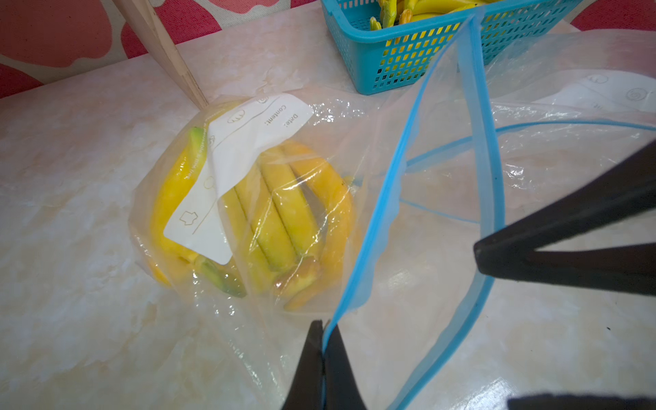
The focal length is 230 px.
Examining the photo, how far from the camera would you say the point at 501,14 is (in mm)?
267

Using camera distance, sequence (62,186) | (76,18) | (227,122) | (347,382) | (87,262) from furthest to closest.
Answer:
(76,18) → (62,186) → (87,262) → (227,122) → (347,382)

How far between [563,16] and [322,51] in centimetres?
33.6

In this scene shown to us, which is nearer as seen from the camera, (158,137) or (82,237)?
(82,237)

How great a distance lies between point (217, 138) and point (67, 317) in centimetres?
24.6

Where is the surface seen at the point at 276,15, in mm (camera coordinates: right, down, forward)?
(-92, -342, 453)

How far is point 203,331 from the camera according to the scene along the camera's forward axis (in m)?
0.227

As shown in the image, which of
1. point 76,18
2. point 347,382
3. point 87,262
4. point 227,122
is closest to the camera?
point 347,382

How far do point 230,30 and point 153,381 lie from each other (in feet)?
1.689

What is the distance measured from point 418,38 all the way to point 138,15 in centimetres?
31.3

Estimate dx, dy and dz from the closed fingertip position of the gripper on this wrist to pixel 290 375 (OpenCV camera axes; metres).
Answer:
(-0.030, 0.096, 0.110)

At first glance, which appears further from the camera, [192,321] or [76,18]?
[76,18]

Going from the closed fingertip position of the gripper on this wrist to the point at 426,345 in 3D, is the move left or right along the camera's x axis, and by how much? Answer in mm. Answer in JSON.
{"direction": "right", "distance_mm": 96}

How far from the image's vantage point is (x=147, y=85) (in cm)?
38.4

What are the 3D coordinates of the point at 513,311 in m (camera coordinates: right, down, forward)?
(0.183, 0.100, 0.222)

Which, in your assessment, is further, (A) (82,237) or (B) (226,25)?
(B) (226,25)

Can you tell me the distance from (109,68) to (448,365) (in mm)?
643

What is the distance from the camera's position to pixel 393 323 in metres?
0.222

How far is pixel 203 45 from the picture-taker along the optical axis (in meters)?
0.421

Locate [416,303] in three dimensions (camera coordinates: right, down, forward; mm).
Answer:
(92, 96, 228)

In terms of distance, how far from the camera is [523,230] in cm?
7.3

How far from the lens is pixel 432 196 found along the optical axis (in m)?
0.276

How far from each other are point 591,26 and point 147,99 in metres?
0.792

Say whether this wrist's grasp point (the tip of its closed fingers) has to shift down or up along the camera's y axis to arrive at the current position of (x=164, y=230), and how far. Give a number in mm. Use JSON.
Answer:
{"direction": "up", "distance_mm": 29}

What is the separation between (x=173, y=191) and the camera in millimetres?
190

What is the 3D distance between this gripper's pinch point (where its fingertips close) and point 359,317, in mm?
147

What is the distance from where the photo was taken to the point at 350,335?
220 millimetres
